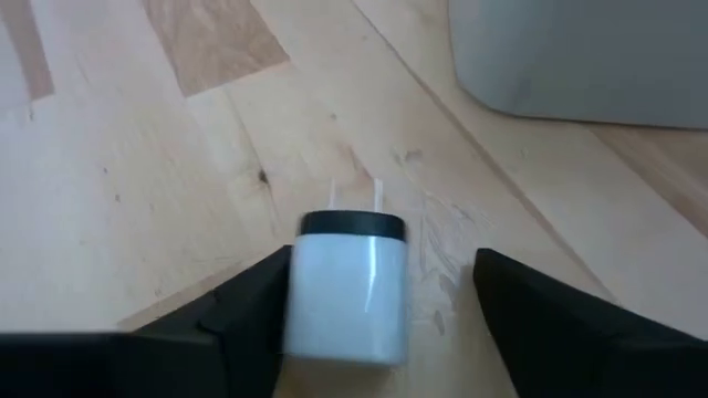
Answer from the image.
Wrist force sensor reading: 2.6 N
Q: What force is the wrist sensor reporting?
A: 2.6 N
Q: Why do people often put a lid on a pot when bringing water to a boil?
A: A lid traps heat and steam, so the water boils sooner.
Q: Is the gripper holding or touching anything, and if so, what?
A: The left finger appears to be touching a small plug-like object, but the right finger is clear of it.
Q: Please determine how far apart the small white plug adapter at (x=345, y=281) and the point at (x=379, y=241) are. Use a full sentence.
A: The actual distance between the small white plug adapter at (x=345, y=281) and the point at (x=379, y=241) is close to 0.012 m.
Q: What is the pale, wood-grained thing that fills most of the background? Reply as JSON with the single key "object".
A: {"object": "wooden surface"}
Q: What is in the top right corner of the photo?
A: A smooth grey object with a rounded corner
